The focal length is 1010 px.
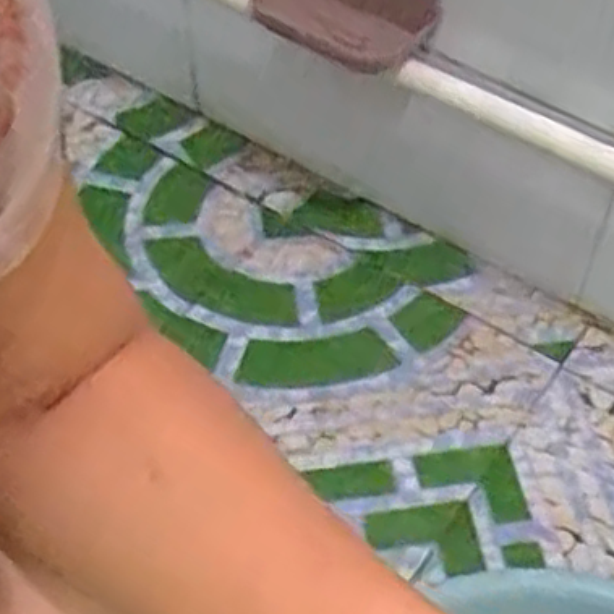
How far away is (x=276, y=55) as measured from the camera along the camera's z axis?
94.8 centimetres

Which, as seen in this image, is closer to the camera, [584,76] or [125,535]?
[125,535]

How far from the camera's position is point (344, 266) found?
36.54 inches

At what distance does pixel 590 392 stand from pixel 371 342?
0.193m

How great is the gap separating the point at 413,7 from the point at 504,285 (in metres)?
0.266

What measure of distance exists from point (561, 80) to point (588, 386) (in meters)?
0.260

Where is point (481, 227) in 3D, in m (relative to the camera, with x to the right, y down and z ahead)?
(0.160, -0.073, 0.916)

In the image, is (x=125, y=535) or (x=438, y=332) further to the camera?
(x=438, y=332)

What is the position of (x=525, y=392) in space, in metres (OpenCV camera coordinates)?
(0.185, 0.073, 0.843)

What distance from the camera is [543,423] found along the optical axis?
825mm

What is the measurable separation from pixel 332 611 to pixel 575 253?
0.621 metres

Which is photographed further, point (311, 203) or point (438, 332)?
point (311, 203)

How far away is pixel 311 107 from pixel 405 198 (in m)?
0.122

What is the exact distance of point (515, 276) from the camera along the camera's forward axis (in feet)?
3.002

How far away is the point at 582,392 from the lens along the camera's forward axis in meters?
0.844

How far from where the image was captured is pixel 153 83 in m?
1.068

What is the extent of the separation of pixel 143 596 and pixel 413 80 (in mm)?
542

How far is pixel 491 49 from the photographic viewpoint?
777mm

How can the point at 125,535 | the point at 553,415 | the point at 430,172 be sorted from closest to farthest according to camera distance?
the point at 125,535 < the point at 553,415 < the point at 430,172

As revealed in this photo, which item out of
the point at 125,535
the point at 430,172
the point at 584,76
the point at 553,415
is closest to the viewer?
the point at 125,535

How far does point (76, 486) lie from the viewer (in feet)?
1.069

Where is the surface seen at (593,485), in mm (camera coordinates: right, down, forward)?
(228, 142, 788)

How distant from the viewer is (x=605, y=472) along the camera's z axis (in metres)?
0.796
